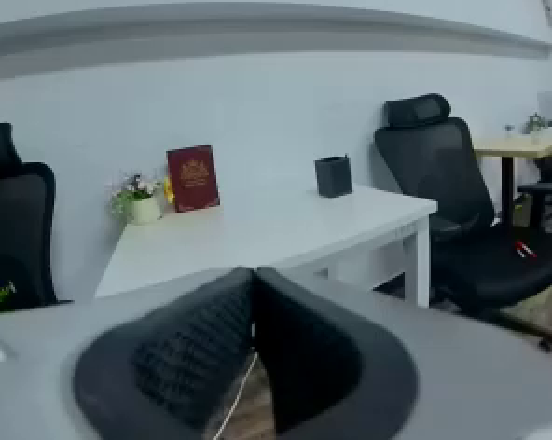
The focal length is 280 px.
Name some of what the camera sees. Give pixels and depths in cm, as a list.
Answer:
- small black box-shaped pen holder [334,176]: 87.5 cm
- small flower pot [144,207]: 86.1 cm
- red book [191,176]: 94.1 cm

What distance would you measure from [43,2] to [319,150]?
120.3 cm

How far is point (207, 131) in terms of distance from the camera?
3.282ft

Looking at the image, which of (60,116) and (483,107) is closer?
(60,116)

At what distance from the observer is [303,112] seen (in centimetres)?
113.9

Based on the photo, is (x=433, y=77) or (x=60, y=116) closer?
(x=60, y=116)

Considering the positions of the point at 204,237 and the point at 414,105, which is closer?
the point at 204,237

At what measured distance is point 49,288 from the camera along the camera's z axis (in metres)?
0.76

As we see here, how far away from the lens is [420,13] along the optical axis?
1112mm

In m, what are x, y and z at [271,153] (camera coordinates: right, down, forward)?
(-0.018, -0.266, 1.128)

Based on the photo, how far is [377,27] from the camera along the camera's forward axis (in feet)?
3.91

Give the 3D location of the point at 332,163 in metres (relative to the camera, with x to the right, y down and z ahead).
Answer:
(0.179, -0.172, 0.865)

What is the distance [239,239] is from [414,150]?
0.99 m

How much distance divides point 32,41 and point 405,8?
166.2 centimetres

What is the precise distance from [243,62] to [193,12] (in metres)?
0.28

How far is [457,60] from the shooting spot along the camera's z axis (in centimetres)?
151.7

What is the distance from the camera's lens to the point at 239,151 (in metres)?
1.07

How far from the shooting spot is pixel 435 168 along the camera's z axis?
1.23m
